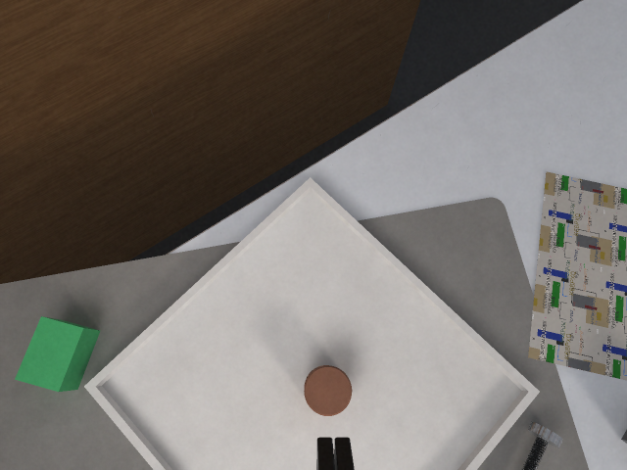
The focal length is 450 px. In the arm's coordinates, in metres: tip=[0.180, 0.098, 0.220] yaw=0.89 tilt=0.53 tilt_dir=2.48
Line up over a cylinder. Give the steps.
Cylinder: at (327, 390)
Spot straight below the gripper: (314, 392)
Gap right in the image ≈ 0.012 m
Gap up in the image ≈ 0.003 m
Image right, in the arm's axes = (cos(yaw), sin(yaw)) = (cos(0.89), sin(0.89)) = (0.629, 0.777)
Image up, in the arm's axes = (-sin(yaw), cos(yaw)) = (-0.777, 0.629)
Move = gap right * image right + gap up * image up = 0.012 * (0.629, 0.777) + 0.003 * (-0.777, 0.629) = (0.005, 0.011) m
New position = tip + move = (0.180, 0.098) + (0.005, 0.011) = (0.185, 0.109) m
Length of the move = sqrt(0.005^2 + 0.011^2) = 0.012 m
Already lined up (within 0.02 m)? 0.012 < 0.02, so yes
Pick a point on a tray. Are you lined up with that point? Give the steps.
Tray: at (298, 321)
Spot straight below the gripper: (314, 392)
Gap right in the image ≈ -0.016 m
Gap up in the image ≈ 0.067 m
Image right, in the arm's axes = (cos(yaw), sin(yaw)) = (cos(0.89), sin(0.89)) = (0.629, 0.777)
Image up, in the arm's axes = (-sin(yaw), cos(yaw)) = (-0.777, 0.629)
Move = gap right * image right + gap up * image up = -0.016 * (0.629, 0.777) + 0.067 * (-0.777, 0.629) = (-0.062, 0.030) m
New position = tip + move = (0.180, 0.098) + (-0.062, 0.030) = (0.118, 0.128) m
Length of the move = sqrt((-0.062)^2 + 0.030^2) = 0.069 m
Lined up (within 0.02 m)? 0.069 >= 0.02, so no
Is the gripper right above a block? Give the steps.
Block: at (58, 354)
Spot straight below the gripper: (314, 392)
Gap right in the image ≈ -0.237 m
Gap up in the image ≈ 0.033 m
Image right, in the arm's axes = (cos(yaw), sin(yaw)) = (cos(0.89), sin(0.89)) = (0.629, 0.777)
Image up, in the arm's axes = (-sin(yaw), cos(yaw)) = (-0.777, 0.629)
Move = gap right * image right + gap up * image up = -0.237 * (0.629, 0.777) + 0.033 * (-0.777, 0.629) = (-0.175, -0.163) m
New position = tip + move = (0.180, 0.098) + (-0.175, -0.163) = (0.005, -0.065) m
Length of the move = sqrt((-0.175)^2 + (-0.163)^2) = 0.239 m
Lined up (within 0.02 m)? 0.239 >= 0.02, so no
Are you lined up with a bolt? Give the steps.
Bolt: at (540, 445)
Spot straight below the gripper: (314, 392)
Gap right in the image ≈ 0.210 m
Gap up in the image ≈ -0.047 m
Image right, in the arm's axes = (cos(yaw), sin(yaw)) = (cos(0.89), sin(0.89)) = (0.629, 0.777)
Image up, in the arm's axes = (-sin(yaw), cos(yaw)) = (-0.777, 0.629)
Move = gap right * image right + gap up * image up = 0.210 * (0.629, 0.777) + (-0.047) * (-0.777, 0.629) = (0.169, 0.134) m
New position = tip + move = (0.180, 0.098) + (0.169, 0.134) = (0.349, 0.232) m
Length of the move = sqrt(0.169^2 + 0.134^2) = 0.216 m
Lined up (within 0.02 m)? 0.216 >= 0.02, so no
